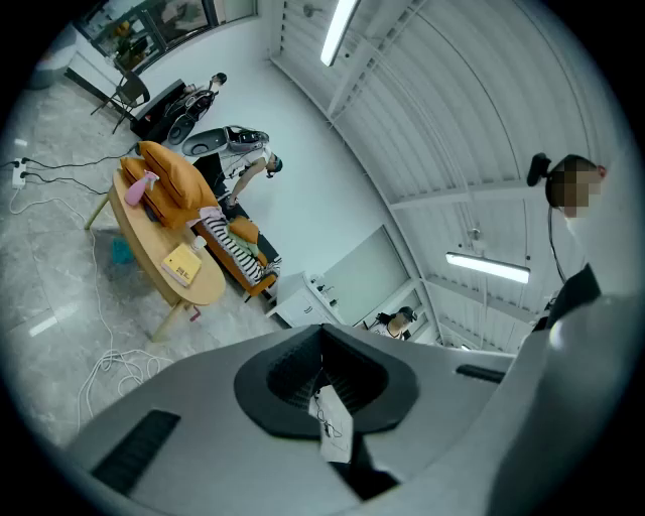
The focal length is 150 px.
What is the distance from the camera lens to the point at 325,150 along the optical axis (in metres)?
2.296

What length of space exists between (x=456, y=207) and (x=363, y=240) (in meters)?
1.584

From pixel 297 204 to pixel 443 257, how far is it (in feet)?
9.210

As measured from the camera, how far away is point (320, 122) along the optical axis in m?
2.172

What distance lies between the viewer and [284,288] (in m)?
2.510

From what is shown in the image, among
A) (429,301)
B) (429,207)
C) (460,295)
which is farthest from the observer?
(429,301)

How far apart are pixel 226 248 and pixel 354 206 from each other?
6.926 ft

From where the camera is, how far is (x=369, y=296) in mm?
3191

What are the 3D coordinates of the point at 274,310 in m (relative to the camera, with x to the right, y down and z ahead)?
(-0.661, 0.793, 2.087)

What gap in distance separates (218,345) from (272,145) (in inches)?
107.64

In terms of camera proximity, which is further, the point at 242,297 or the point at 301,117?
the point at 301,117

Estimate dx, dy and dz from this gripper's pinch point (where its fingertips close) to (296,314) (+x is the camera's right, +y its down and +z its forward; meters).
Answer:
(-0.361, 0.827, 2.073)

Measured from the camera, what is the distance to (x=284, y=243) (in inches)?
95.05

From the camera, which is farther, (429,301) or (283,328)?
(429,301)

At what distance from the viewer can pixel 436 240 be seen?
2317 millimetres

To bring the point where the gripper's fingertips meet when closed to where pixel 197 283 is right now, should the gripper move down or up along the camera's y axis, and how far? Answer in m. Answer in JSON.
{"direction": "down", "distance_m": 0.091}

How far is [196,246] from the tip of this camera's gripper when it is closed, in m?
1.029

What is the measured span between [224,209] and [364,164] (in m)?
2.367

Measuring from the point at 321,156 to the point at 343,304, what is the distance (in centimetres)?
282.5

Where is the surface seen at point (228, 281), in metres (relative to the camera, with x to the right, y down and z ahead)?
(-1.189, 0.330, 1.784)

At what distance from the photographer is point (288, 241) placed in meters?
2.424

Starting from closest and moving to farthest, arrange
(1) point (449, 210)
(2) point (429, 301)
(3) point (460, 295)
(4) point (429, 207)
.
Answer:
1. (1) point (449, 210)
2. (4) point (429, 207)
3. (3) point (460, 295)
4. (2) point (429, 301)

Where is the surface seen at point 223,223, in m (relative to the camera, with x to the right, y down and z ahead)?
(-1.287, -0.439, 1.802)

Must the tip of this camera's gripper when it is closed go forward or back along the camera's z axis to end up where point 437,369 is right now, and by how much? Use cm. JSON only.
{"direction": "back", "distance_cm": 6.2}

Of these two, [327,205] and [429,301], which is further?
[429,301]

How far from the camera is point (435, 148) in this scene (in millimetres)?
1322

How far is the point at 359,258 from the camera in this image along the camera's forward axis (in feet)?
9.659
